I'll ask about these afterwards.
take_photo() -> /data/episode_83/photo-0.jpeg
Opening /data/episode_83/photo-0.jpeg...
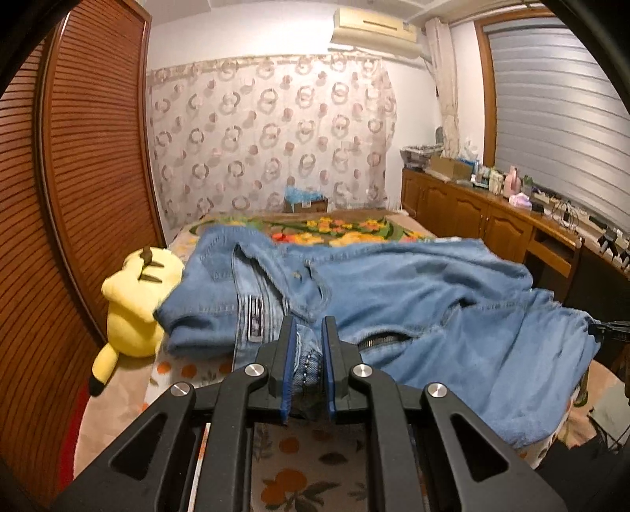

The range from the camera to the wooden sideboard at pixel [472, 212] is 53.3 inches.
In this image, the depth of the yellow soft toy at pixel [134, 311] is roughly 17.8 inches.
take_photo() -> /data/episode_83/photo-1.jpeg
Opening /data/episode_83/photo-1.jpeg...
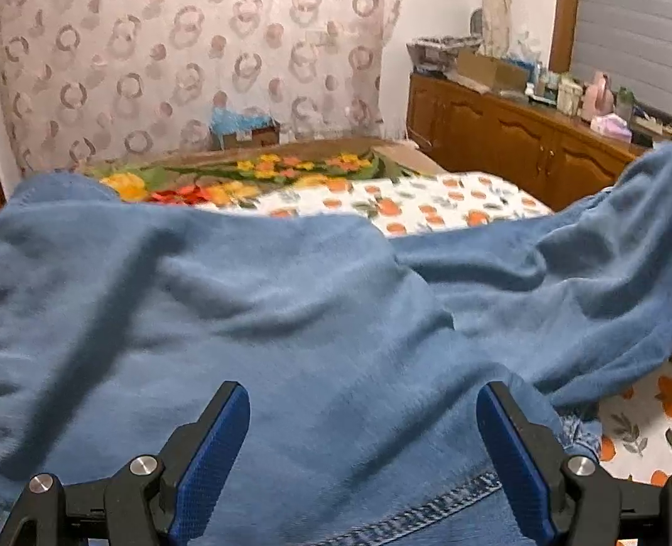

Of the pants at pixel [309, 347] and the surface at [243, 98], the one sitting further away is the surface at [243, 98].
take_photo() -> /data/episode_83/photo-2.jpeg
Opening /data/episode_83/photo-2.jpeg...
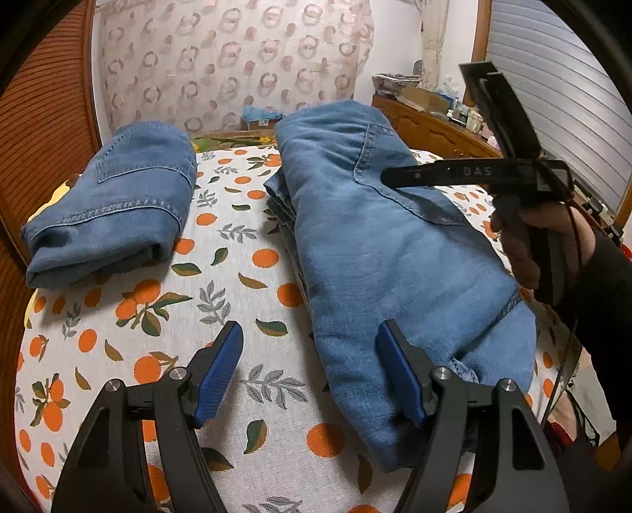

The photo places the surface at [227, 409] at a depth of 4.3 inches.
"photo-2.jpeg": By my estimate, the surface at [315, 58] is 56.1 inches from the camera.
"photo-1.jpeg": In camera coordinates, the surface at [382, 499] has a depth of 5.6 inches.
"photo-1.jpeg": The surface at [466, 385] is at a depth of 7.0 inches.
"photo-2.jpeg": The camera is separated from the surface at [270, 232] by 8.3 inches.
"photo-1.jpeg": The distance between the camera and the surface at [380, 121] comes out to 84.8 inches.
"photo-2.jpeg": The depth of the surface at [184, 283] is 6.4 inches.
